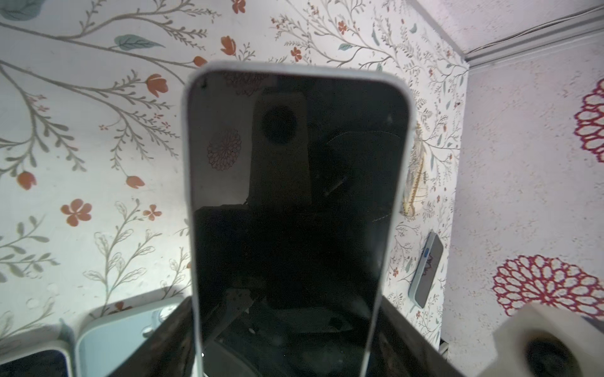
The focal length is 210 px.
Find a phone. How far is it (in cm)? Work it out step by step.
Position in the image: (433, 250)
Opposite edges: (415, 304), (437, 236)
Apparent span = sqrt((437 - 415)**2 + (304 - 236)**2) = 71 px
Actual span ~ 14.3 cm
Depth = focal length * actual span / apparent span = 210 * 14.3 / 71 = 42.3 cm
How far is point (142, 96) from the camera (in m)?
0.159
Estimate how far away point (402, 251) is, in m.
0.390
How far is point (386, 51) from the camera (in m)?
0.321
